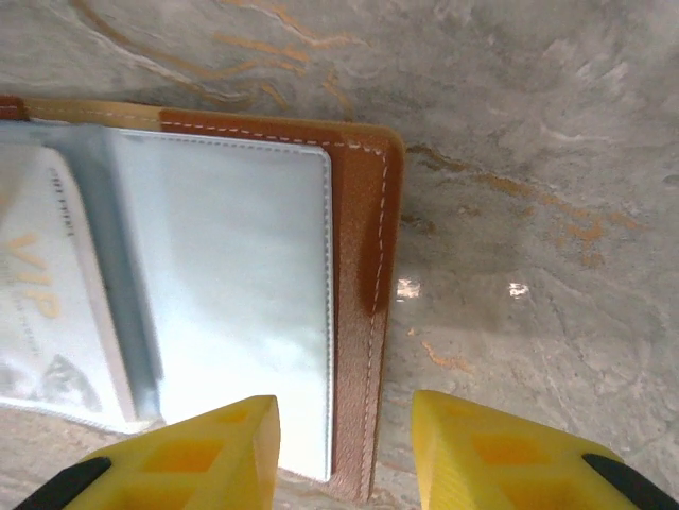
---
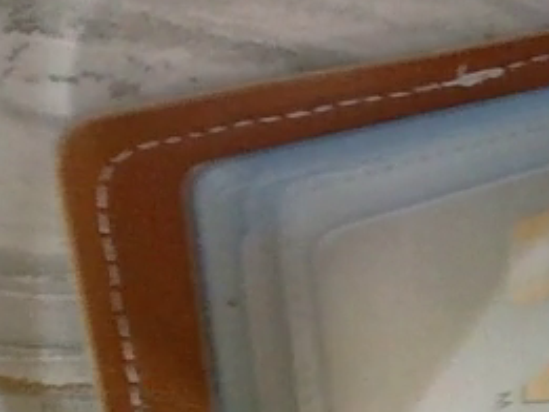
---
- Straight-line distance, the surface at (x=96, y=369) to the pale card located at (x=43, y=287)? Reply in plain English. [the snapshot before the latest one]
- Somewhere around 0.029 metres.
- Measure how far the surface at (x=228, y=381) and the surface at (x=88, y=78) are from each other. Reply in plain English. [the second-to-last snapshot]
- Straight line: 0.088 metres.
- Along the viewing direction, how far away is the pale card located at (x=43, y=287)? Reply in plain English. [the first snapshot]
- 0.116 metres, roughly.
